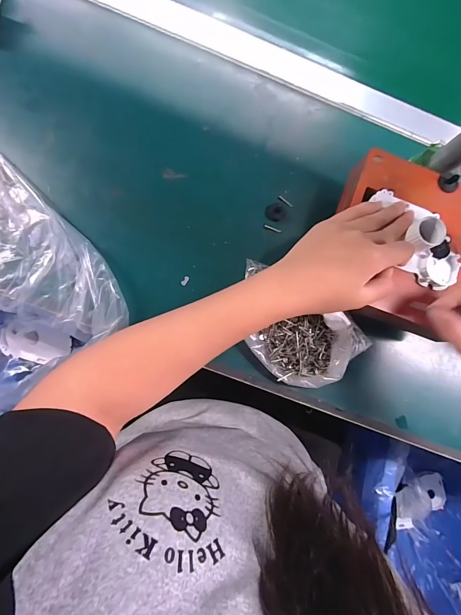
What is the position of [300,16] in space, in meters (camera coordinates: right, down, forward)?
(0.087, -0.365, 0.398)

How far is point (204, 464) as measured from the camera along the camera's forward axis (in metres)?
0.276

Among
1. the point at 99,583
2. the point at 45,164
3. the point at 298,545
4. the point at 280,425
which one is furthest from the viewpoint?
the point at 280,425

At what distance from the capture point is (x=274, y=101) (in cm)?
37.9

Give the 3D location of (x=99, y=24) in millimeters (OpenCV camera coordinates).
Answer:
(-154, -332, 372)

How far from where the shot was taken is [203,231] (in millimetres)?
361

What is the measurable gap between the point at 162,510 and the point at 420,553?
83.0 centimetres

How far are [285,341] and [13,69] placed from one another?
42.8 cm

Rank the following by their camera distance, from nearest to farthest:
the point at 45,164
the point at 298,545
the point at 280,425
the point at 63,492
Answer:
1. the point at 63,492
2. the point at 298,545
3. the point at 45,164
4. the point at 280,425

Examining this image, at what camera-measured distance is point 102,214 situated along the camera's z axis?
1.143ft

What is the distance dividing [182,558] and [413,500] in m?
0.763

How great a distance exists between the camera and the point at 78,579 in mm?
170

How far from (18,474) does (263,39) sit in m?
0.493

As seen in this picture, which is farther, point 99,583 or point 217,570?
point 217,570

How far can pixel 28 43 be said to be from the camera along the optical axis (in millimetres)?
365

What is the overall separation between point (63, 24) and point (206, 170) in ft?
0.786

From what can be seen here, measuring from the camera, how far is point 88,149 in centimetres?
35.3

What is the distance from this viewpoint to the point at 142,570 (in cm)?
18.3

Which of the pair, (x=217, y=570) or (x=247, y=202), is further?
(x=247, y=202)

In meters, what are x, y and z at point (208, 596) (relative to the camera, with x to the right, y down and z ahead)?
(-0.013, 0.177, 0.194)

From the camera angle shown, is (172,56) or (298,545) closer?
(298,545)

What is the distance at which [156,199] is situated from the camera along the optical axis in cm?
35.9

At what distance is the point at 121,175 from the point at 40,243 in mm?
114
